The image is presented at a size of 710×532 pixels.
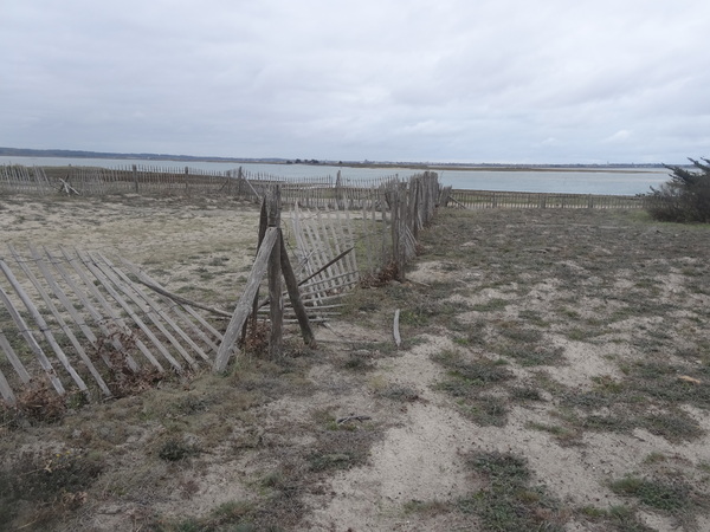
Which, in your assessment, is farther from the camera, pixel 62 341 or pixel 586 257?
pixel 586 257

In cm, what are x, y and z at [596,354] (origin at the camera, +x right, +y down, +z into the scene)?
(239, 87, 507)

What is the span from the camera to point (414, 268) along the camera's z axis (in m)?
8.52

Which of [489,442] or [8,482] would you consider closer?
[8,482]

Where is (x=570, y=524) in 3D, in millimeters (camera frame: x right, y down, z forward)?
(1110, 1329, 2646)

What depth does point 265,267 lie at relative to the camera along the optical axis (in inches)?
170

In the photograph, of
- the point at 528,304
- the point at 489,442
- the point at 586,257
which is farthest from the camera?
the point at 586,257

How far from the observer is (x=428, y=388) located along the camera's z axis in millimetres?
4238

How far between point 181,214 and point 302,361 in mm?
12698

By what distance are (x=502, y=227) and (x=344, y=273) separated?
853 cm

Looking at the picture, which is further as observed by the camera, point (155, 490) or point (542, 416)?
point (542, 416)

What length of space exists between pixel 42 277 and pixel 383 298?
4934 millimetres

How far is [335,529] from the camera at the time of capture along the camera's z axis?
2.54 metres

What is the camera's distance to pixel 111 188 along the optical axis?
864 inches

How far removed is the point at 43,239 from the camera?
1108 centimetres

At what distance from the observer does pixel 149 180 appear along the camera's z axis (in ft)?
75.3

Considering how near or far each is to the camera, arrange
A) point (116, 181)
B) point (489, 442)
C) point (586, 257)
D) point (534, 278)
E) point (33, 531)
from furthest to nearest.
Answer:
1. point (116, 181)
2. point (586, 257)
3. point (534, 278)
4. point (489, 442)
5. point (33, 531)

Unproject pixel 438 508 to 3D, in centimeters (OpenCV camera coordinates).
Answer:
(44, 129, 273)

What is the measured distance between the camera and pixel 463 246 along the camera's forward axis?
421 inches

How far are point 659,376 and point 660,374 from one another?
92 millimetres

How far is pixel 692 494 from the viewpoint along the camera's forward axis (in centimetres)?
292

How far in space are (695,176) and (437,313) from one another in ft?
48.3

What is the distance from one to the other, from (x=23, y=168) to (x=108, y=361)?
71.4ft
